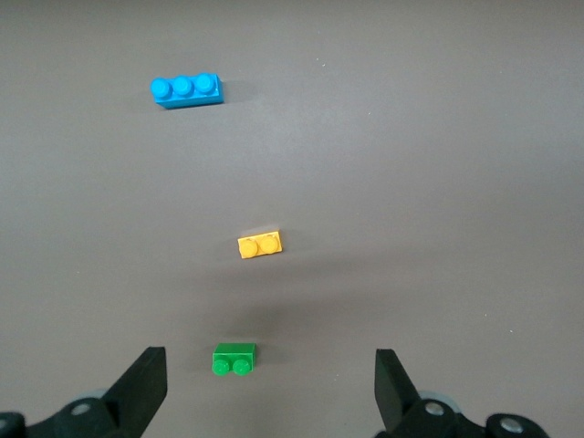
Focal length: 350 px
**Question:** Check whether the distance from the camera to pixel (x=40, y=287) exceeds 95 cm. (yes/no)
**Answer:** No

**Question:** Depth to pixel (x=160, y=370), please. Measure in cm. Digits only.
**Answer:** 14.4

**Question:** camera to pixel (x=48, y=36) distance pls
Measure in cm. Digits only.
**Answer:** 53.3

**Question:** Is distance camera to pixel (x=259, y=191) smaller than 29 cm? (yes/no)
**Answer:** No

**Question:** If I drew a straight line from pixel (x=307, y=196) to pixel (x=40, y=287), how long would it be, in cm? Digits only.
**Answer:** 46.6

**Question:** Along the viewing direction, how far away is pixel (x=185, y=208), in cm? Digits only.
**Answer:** 56.7

